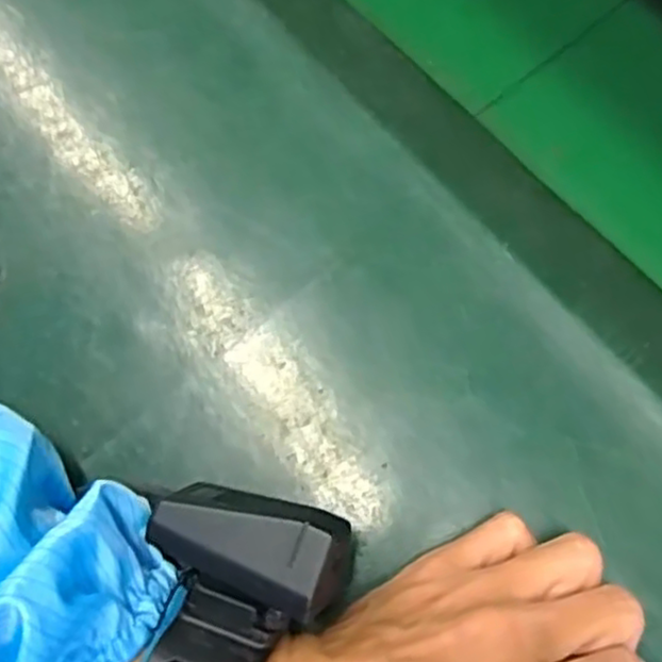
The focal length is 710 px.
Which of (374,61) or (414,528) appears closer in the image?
(414,528)

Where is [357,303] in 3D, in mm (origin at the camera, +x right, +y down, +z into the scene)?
(12, -14, 328)

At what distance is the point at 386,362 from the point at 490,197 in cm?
9.4

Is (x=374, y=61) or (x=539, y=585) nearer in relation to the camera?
(x=539, y=585)

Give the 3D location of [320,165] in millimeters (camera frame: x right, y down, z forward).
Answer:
(-5, -84, 349)

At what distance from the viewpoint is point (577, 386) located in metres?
0.30

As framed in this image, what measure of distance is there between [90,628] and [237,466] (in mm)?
89

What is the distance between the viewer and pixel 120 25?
38.5 centimetres

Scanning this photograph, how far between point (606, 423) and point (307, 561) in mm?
140

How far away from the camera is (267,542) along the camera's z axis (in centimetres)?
25.5

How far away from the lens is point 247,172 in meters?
0.35

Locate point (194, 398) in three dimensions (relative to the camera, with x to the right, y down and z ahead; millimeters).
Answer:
(-60, 29, 322)

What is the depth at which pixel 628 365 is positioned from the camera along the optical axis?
1.005ft

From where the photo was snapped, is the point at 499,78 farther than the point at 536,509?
Yes

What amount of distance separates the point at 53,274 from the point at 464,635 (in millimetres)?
244

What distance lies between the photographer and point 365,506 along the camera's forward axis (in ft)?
0.99

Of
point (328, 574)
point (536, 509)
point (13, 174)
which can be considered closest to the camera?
point (328, 574)

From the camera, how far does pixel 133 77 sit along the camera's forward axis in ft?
1.23

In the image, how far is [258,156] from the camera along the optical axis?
354mm

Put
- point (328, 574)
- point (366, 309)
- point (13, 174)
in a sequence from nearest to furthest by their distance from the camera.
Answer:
point (328, 574)
point (366, 309)
point (13, 174)

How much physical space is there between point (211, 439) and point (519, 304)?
14.9 cm

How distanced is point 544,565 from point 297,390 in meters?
0.12

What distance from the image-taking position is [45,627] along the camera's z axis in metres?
0.22
